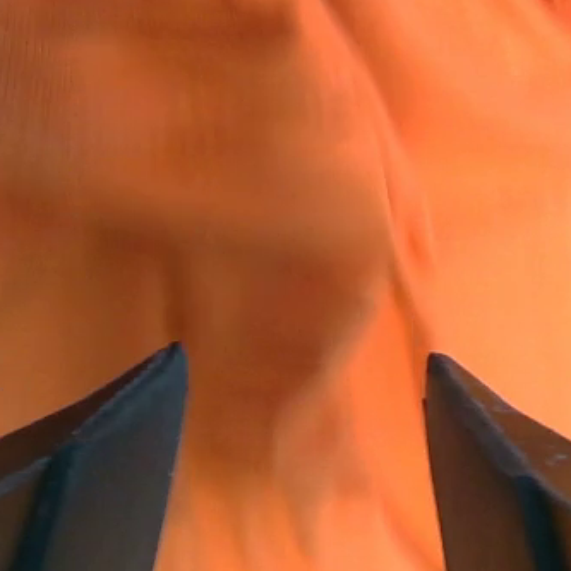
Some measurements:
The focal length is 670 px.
Q1. What's the distance between the gripper's fingertips and the orange cloth @ (x=319, y=127)?
A1. around 5.9 cm

